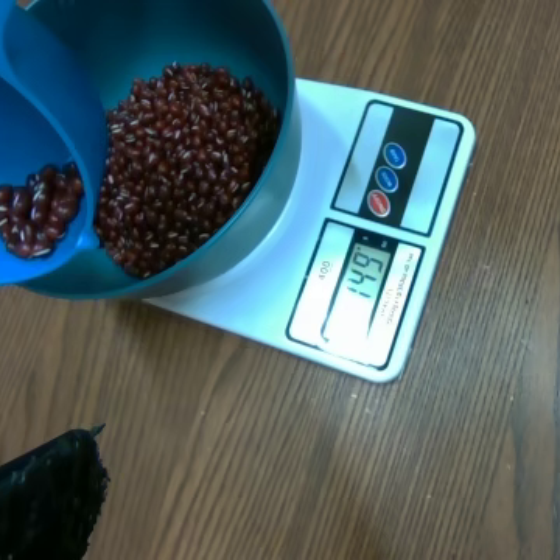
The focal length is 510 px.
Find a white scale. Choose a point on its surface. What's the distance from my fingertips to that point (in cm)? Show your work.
Where the fingertips would meet: at (345, 460), depth ≈ 9.5 cm
White scale: at (322, 296), depth ≈ 26.6 cm
Ahead = object depth - fingertip depth = 26.6 - 9.5 = 17.1 cm
Right of the fingertips ≈ -1.4 cm
Down from the fingertips ≈ -2.6 cm
Distance = √(ahead² + right² + down²) = √(17.1² + (-1.4)² + (-2.6)²) = 17.4 cm
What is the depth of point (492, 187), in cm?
28.0
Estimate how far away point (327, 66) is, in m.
0.322
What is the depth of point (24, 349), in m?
0.321
